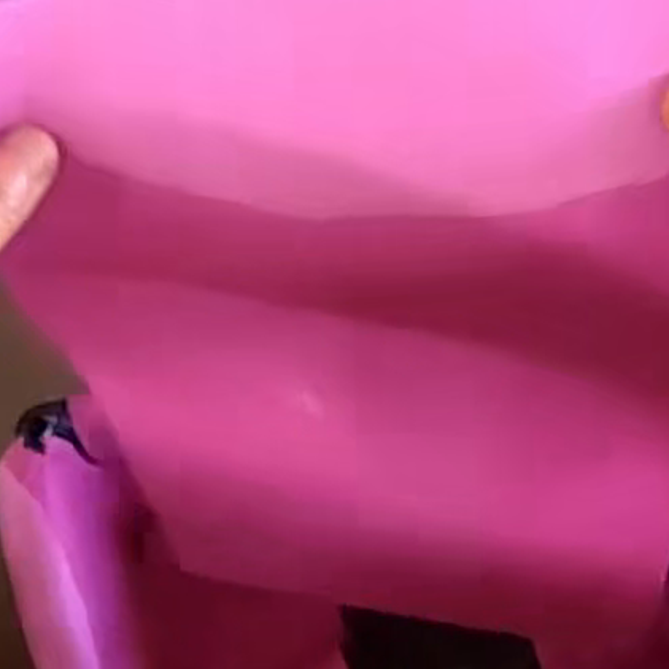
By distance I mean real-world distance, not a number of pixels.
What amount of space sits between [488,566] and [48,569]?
0.866 feet

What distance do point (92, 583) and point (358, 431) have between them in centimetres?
27.0

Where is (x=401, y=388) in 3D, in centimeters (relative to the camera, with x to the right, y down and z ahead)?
(2.5, 2.0, 42.5)

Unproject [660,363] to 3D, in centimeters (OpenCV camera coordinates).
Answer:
(11.3, 1.0, 39.7)

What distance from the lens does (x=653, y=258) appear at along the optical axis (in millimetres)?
340

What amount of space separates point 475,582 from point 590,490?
0.311 ft

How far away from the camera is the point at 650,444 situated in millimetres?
435

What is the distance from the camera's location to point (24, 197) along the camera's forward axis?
295mm

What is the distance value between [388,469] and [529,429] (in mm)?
69

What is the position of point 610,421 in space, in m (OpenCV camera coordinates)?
(0.104, 0.033, 0.431)

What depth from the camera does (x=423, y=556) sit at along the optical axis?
0.529m

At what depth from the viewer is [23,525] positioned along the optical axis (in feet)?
2.172

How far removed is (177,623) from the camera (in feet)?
2.491

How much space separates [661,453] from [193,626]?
1.380 feet

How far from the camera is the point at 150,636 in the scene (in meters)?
0.753

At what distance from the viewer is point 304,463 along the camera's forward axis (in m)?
0.490

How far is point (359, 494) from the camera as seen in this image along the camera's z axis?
50.4 cm
